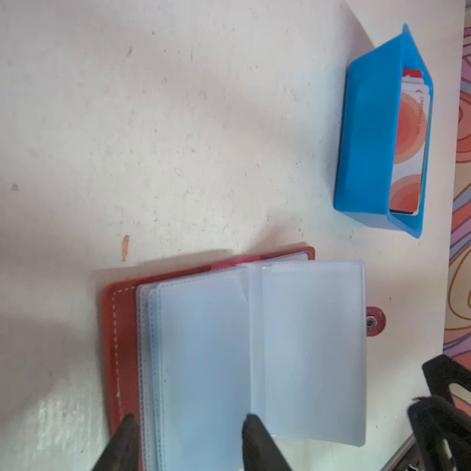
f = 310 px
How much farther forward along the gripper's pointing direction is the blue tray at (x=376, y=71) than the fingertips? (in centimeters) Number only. 19.6
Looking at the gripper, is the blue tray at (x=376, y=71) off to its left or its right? right
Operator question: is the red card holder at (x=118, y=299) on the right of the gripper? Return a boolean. false
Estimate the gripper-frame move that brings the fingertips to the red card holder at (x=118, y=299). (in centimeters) left 2.7, up 2.0 and forward 3.9
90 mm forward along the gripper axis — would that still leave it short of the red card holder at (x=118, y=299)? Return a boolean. false
